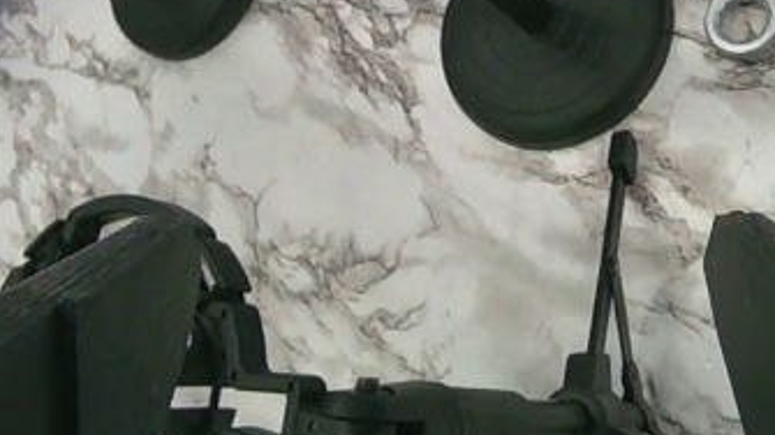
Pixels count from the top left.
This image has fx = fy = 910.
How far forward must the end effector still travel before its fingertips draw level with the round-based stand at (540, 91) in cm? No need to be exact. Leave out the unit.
18

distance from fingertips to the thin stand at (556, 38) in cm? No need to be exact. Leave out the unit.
26

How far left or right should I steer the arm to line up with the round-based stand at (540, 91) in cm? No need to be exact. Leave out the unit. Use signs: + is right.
+3

